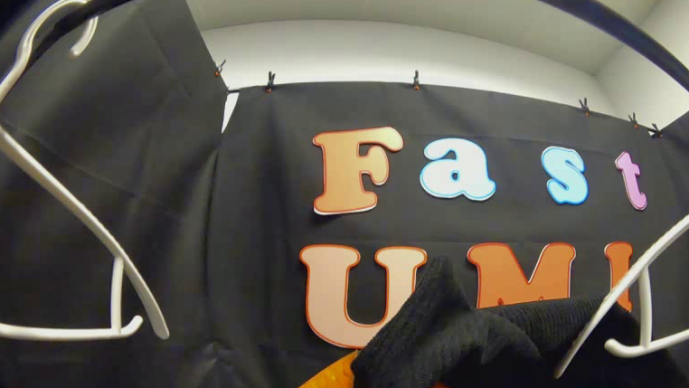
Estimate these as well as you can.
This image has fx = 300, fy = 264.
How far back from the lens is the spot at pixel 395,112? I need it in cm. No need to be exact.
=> Maybe 95 centimeters.
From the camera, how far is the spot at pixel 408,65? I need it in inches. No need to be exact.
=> I'd estimate 54 inches.
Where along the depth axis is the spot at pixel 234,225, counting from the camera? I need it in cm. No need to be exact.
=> 75 centimeters.
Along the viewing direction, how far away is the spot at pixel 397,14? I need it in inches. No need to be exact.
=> It's roughly 65 inches from the lens.
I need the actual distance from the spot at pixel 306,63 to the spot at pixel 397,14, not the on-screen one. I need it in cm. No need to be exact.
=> It comes to 91 centimeters.
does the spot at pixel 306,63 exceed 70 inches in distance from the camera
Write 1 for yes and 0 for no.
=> 0
